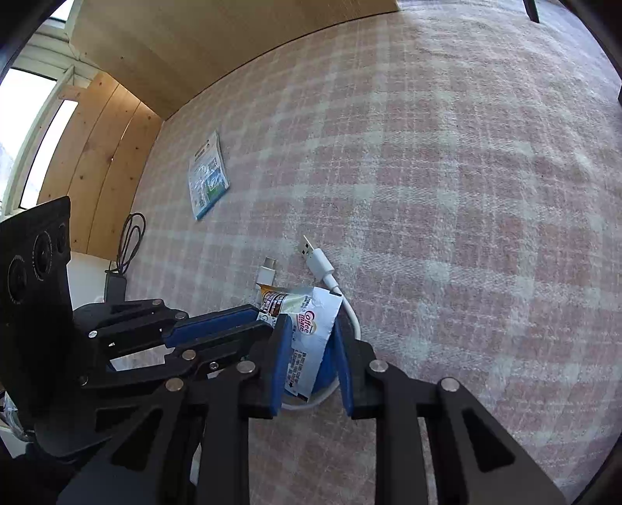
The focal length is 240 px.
Of the spot at (x=264, y=413) and the spot at (x=203, y=98), the one farther from the camera is the spot at (x=203, y=98).
Of the spot at (x=182, y=248) and the spot at (x=262, y=345), the one farther from the camera is the spot at (x=182, y=248).
Of the spot at (x=283, y=356) and the spot at (x=324, y=206), the one farther from the camera is the spot at (x=324, y=206).
The spot at (x=262, y=345) and the spot at (x=324, y=206) sit about 0.091m from each other.
